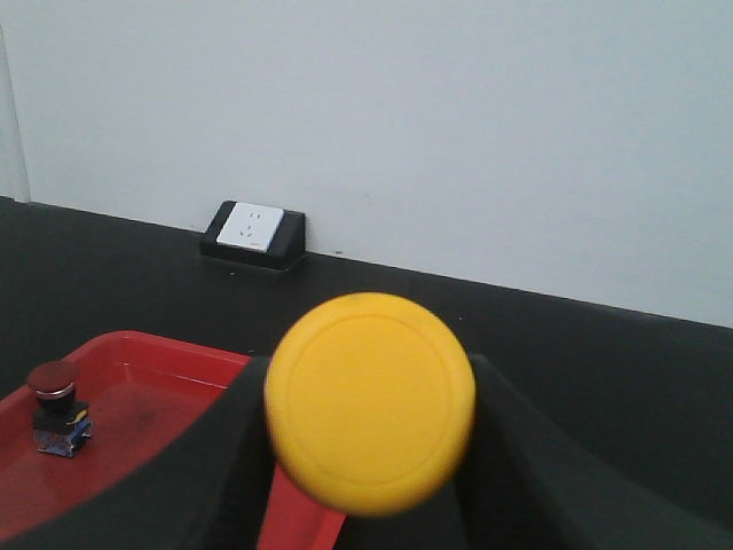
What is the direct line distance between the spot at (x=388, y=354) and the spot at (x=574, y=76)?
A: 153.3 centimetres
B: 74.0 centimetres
B: 74.0 centimetres
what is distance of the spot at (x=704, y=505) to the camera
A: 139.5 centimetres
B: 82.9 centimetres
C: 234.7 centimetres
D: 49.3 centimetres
D: 49.3 centimetres
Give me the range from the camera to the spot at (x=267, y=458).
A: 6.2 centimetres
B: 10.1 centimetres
B: 10.1 centimetres
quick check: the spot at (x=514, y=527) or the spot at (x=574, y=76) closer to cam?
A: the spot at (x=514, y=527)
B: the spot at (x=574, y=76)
A: the spot at (x=514, y=527)
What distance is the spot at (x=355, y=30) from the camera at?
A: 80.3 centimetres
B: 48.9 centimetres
A: 80.3 centimetres
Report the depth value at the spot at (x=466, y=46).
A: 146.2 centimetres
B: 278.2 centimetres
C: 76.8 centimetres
C: 76.8 centimetres
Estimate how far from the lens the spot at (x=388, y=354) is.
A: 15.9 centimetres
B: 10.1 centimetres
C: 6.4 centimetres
B: 10.1 centimetres
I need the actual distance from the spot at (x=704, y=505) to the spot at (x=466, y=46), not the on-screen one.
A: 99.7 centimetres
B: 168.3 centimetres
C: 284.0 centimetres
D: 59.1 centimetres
D: 59.1 centimetres
